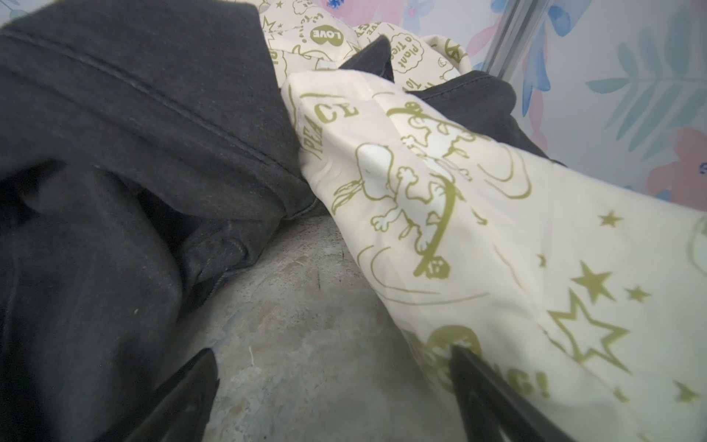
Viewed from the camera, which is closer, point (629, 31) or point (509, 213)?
point (509, 213)

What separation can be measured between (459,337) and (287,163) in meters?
0.10

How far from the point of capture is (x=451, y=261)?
8.7 cm

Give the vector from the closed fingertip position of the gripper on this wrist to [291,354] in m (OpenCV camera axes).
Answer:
(-0.026, 0.026, 0.058)

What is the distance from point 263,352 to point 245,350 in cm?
1.1

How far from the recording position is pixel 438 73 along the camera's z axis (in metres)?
0.25

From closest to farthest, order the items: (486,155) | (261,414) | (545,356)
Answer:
(545,356) < (486,155) < (261,414)

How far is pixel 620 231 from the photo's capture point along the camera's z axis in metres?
0.10

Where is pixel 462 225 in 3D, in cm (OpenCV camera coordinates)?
(4.4, 0.1, 8.6)

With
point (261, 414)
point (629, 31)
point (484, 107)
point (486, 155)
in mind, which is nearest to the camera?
point (486, 155)

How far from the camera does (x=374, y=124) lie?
0.10 metres

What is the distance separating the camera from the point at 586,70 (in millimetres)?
282

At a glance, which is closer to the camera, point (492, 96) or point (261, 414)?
point (261, 414)

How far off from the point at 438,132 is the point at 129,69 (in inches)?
4.97

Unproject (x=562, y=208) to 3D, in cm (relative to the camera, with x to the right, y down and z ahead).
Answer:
(9.4, -0.5, 10.1)

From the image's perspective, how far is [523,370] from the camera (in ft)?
0.26

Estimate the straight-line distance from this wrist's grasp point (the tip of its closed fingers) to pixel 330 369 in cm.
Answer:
6.2

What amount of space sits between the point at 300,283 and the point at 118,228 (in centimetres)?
10.7

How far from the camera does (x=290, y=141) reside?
124 mm

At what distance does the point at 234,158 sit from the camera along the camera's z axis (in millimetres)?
109

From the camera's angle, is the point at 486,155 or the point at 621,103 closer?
the point at 486,155

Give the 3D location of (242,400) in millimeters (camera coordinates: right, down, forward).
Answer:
(-52, 94, 139)

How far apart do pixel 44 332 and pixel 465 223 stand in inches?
7.02

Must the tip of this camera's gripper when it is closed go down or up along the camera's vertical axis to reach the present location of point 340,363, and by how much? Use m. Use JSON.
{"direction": "down", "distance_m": 0.030}

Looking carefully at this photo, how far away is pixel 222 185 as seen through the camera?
0.374 feet

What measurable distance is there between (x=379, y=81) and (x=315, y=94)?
0.04 m

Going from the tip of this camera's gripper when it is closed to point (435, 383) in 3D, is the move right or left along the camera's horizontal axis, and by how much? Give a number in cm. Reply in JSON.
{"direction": "right", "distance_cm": 4.2}
